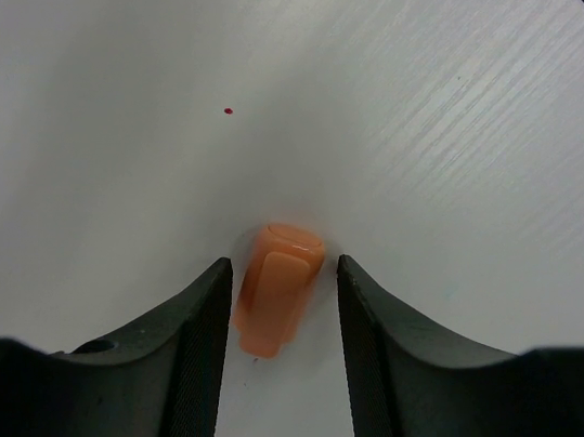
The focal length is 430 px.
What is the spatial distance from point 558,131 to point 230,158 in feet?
0.341

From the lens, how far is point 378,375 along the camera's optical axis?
76 millimetres

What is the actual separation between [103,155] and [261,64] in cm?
6.1

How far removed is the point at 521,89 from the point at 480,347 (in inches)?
3.55

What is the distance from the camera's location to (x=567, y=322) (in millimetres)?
156

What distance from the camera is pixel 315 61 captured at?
0.418 ft

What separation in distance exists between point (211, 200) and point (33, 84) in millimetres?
68

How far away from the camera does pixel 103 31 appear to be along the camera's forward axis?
0.127m

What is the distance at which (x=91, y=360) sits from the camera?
0.063 metres

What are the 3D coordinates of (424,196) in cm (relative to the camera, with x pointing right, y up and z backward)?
(4.4, 0.7, -14.1)

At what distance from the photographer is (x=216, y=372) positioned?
11.4cm

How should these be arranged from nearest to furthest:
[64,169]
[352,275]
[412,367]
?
[412,367]
[352,275]
[64,169]

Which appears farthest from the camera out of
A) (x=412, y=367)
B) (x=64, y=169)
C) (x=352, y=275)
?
(x=64, y=169)

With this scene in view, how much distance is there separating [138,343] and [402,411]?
0.047 m

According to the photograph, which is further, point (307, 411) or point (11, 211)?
point (307, 411)

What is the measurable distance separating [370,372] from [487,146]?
8.7 centimetres

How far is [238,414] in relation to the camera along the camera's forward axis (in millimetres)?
179

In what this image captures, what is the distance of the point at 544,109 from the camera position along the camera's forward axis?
13.0 centimetres

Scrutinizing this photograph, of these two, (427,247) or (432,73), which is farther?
(427,247)

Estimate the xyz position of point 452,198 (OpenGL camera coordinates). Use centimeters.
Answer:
(5.3, 0.7, -14.1)

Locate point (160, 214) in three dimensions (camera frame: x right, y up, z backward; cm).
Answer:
(-4.6, 0.1, -14.7)

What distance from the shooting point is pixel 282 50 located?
0.416 ft

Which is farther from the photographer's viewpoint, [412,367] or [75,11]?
[75,11]
